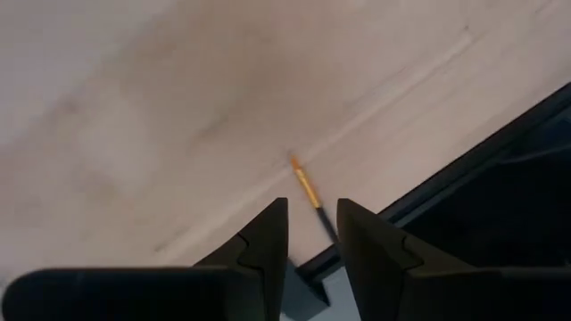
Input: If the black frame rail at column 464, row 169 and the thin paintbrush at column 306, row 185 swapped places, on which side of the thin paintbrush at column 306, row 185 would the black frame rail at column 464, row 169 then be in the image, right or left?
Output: Left
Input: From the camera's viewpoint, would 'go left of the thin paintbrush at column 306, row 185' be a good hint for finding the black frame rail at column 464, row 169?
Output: No
